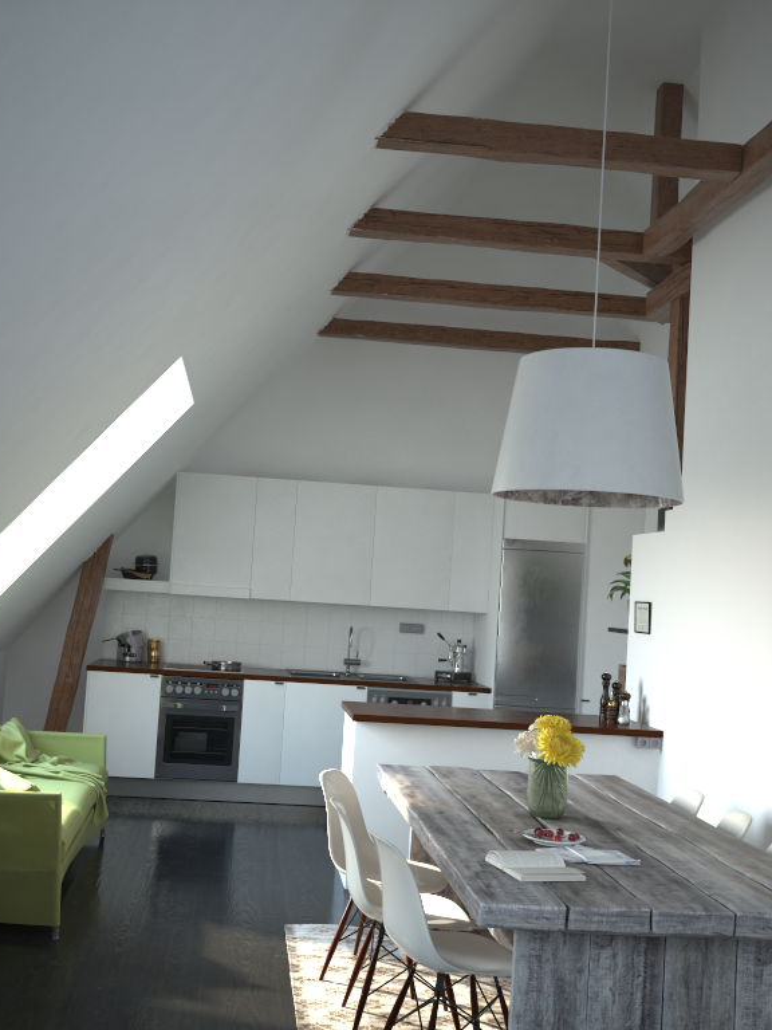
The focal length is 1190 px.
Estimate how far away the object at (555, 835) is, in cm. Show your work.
Endpoints: (526, 834), (583, 838)
Physical size ≈ 18.7 cm
Size in pixels = √((583 − 526)² + (838 − 834)²) = 57 px
Distance = focal length × physical size ÷ size in pixels = 1190 × 18.7 ÷ 57 = 390.4 cm
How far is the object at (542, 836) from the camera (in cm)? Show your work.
Endpoints: (516, 834), (575, 836)
Physical size ≈ 19.1 cm
Size in pixels = √((575 − 516)² + (836 − 834)²) = 59 px
Distance = focal length × physical size ÷ size in pixels = 1190 × 19.1 ÷ 59 = 385.2 cm
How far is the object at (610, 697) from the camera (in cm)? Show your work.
Endpoints: (610, 673), (606, 726)
Physical size ≈ 30.3 cm
Size in pixels = √((610 − 606)² + (726 − 673)²) = 53 px
Distance = focal length × physical size ÷ size in pixels = 1190 × 30.3 ÷ 53 = 680.3 cm
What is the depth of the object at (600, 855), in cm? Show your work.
Endpoints: (559, 851), (640, 861)
Physical size ≈ 25.3 cm
Size in pixels = √((640 − 559)² + (861 − 851)²) = 82 px
Distance = focal length × physical size ÷ size in pixels = 1190 × 25.3 ÷ 82 = 367.2 cm
